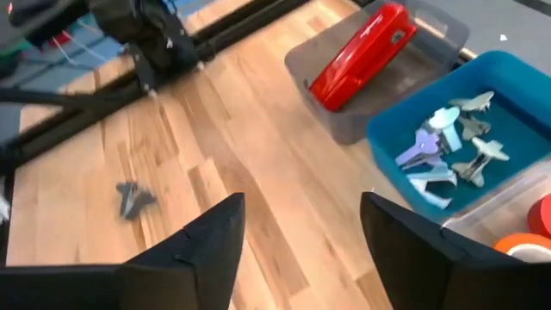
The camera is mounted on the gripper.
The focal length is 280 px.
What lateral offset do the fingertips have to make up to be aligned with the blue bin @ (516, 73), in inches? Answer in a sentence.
Lining my fingers up with the blue bin @ (516, 73) takes a sideways move of 10.0 inches right.
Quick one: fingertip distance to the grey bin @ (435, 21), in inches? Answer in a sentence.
The gap from the gripper tips to the grey bin @ (435, 21) is around 14.5 inches.
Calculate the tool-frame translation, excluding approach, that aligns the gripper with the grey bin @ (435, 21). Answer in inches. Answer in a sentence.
It's 7.5 inches right and 3.6 inches up in the gripper's frame.
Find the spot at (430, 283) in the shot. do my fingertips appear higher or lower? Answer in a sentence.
In the shot, the fingertips appear higher than the spot at (430, 283).
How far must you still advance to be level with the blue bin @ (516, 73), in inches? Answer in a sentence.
The forward offset of the blue bin @ (516, 73) from the gripper's fingertips along the approach axis is 8.9 inches.
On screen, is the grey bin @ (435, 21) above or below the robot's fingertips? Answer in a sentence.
In the image, the grey bin @ (435, 21) is above the robot's fingertips.
